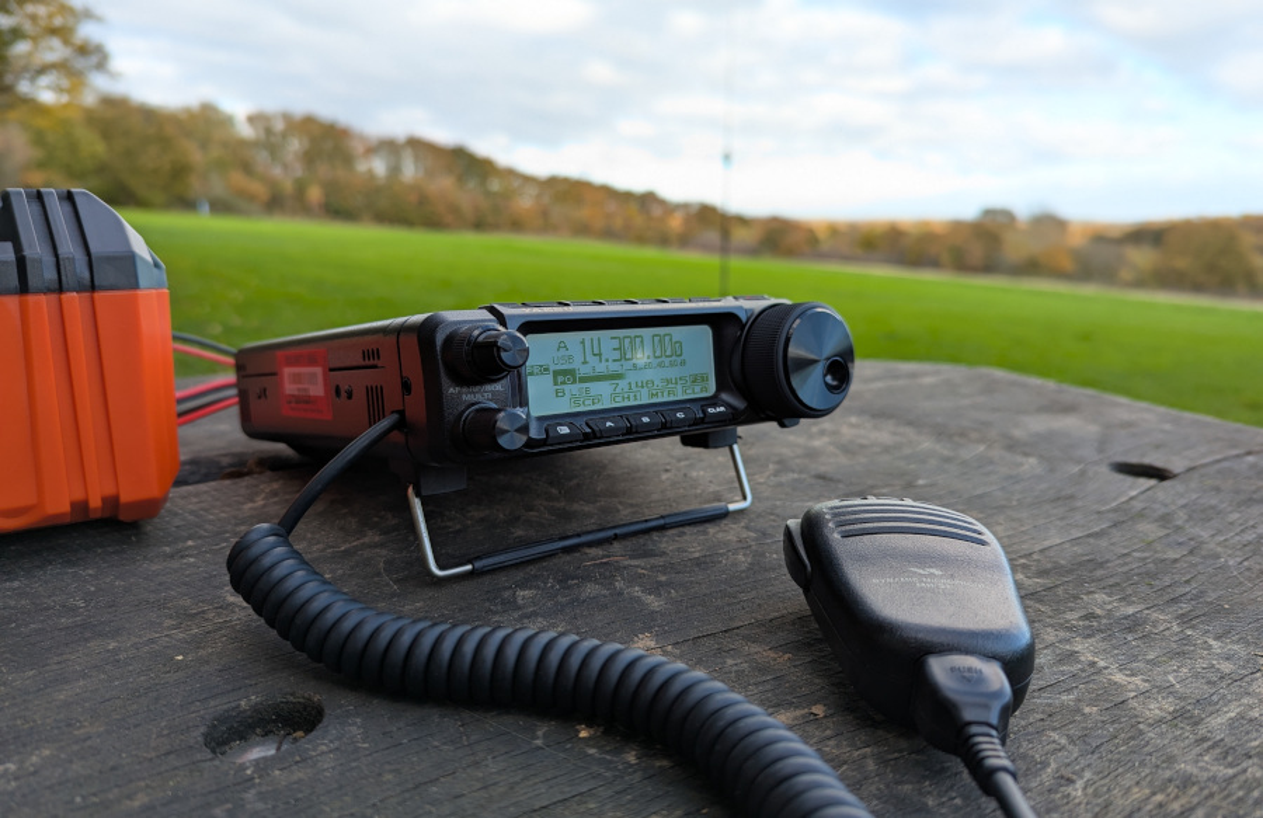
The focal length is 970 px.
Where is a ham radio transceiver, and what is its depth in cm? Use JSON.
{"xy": [549, 389], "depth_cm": 33.7}
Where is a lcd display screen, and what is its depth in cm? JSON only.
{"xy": [618, 369], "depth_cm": 35.2}
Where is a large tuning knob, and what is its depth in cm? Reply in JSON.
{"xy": [797, 359], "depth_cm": 35.9}
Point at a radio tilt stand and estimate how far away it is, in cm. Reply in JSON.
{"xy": [595, 533], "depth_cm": 35.8}
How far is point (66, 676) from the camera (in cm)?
27.1
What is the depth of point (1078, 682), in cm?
27.2
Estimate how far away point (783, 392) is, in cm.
35.8
